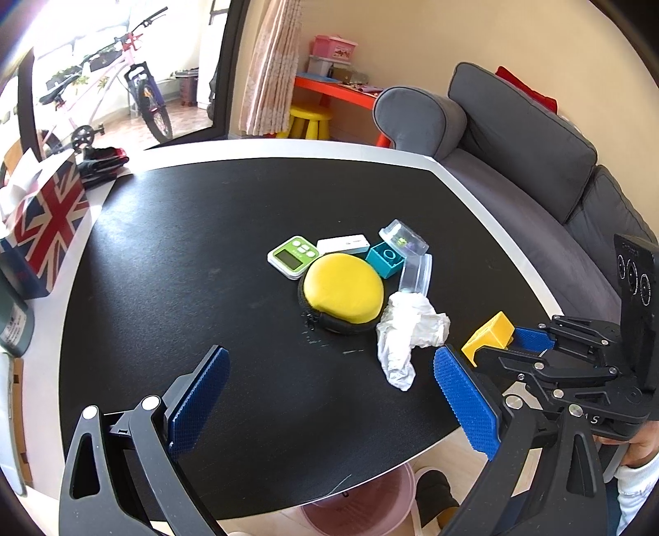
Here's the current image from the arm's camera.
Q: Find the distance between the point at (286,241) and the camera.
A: roughly 25.6cm
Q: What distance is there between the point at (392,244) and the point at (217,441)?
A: roughly 23.9cm
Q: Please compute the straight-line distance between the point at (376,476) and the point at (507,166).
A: roughly 121.9cm
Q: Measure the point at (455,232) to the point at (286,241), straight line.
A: roughly 27.6cm
